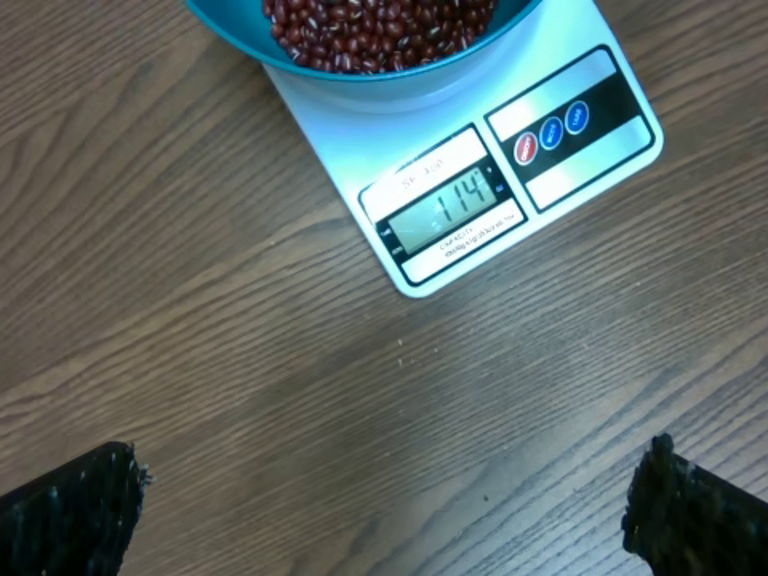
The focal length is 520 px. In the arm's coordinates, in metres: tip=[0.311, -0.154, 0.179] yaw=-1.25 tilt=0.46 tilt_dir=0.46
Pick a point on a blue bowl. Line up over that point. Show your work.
Blue bowl: pixel (226, 23)
Spot straight below the gripper: (415, 351)
Error right in the image ≈ -0.070 m
Error up in the image ≈ 0.133 m
Image right, in the arm's axes = (cos(yaw), sin(yaw)) = (cos(-1.25), sin(-1.25)) = (0.315, -0.949)
Image up, in the arm's axes = (-sin(yaw), cos(yaw)) = (0.949, 0.315)
Move = error right · image right + error up · image up = -0.070 · (0.315, -0.949) + 0.133 · (0.949, 0.315) = (0.104, 0.108) m
Goal = tip + move = (0.311, -0.154) + (0.104, 0.108) = (0.415, -0.046) m
Length of the move = √(0.104² + 0.108²) = 0.150 m
Already lined up (within 0.02 m)? 0.150 ≥ 0.02, so no
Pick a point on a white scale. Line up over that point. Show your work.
White scale: pixel (458, 170)
Spot straight below the gripper: (415, 351)
Error right in the image ≈ 0.021 m
Error up in the image ≈ 0.092 m
Image right, in the arm's axes = (cos(yaw), sin(yaw)) = (cos(-1.25), sin(-1.25)) = (0.315, -0.949)
Image up, in the arm's axes = (-sin(yaw), cos(yaw)) = (0.949, 0.315)
Move = error right · image right + error up · image up = 0.021 · (0.315, -0.949) + 0.092 · (0.949, 0.315) = (0.094, 0.009) m
Goal = tip + move = (0.311, -0.154) + (0.094, 0.009) = (0.405, -0.145) m
Length of the move = √(0.094² + 0.009²) = 0.094 m
Already lined up (within 0.02 m)? 0.094 ≥ 0.02, so no
